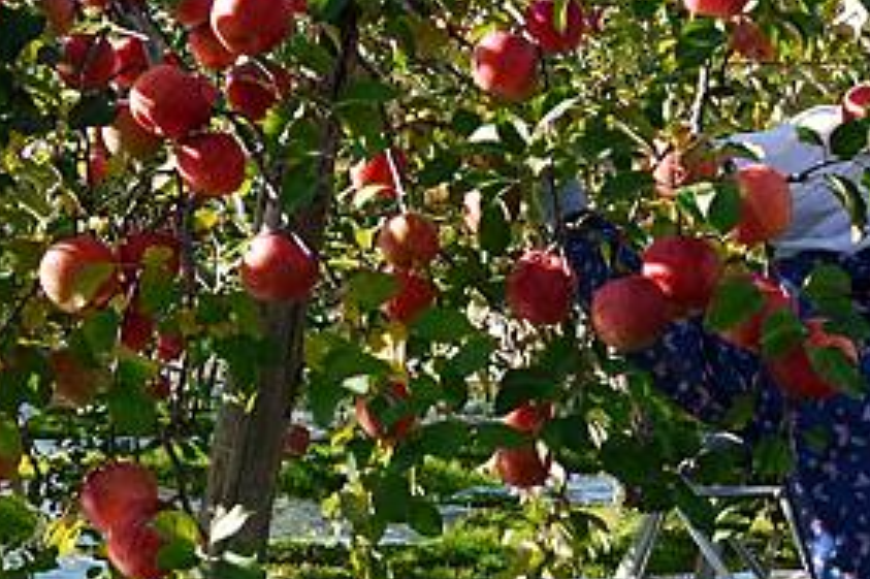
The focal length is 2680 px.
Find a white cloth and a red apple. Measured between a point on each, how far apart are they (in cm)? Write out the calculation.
White cloth: at (825, 202), depth ~ 371.9 cm
Red apple: at (803, 370), depth ~ 284.5 cm
Gap in the image plane ~ 22.1 cm
Depth gap = 371.9 - 284.5 = 87.4 cm
Straight-line distance = sqrt(gap in the image plane**2 + depth gap**2) = sqrt(22.1**2 + 87.4**2) = 90.2 cm
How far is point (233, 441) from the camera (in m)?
3.055
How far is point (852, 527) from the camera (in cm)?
384.0
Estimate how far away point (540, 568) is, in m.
3.861
